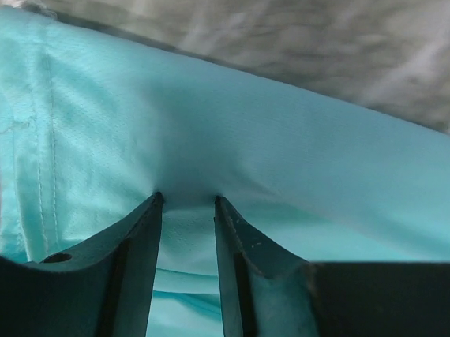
Prompt: Is the teal cloth at [108, 120] leftward or rightward of the gripper?
Response: left

Prompt: How far in the gripper's pointing direction does the teal cloth at [108, 120] lie beyond the fingertips (cm)? Roughly is fine. Just the number.
Response: 1

